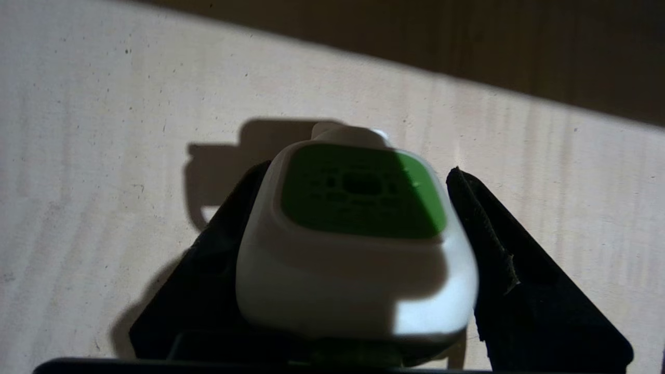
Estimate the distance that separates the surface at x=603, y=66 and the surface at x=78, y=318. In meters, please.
0.268 meters.

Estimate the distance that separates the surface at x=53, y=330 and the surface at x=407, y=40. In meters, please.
0.192 meters.

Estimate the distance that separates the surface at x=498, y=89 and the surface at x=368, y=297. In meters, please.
0.136 meters.

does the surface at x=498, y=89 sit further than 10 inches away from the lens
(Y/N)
N.

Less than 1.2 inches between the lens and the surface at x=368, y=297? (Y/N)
N.

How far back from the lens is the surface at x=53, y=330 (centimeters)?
13.3 centimeters.

